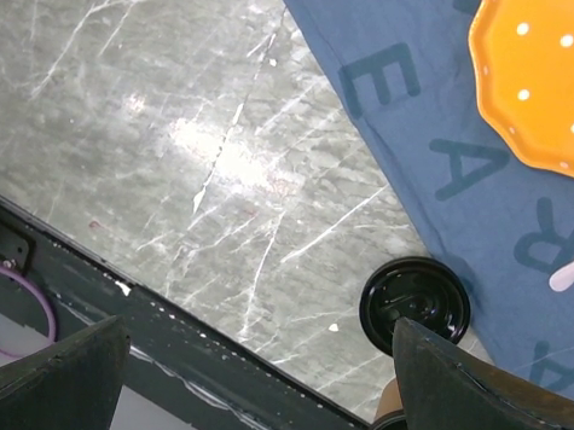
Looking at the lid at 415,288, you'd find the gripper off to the left in this shot.
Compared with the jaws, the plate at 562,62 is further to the right in the image.
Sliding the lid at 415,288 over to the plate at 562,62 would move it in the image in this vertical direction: up.
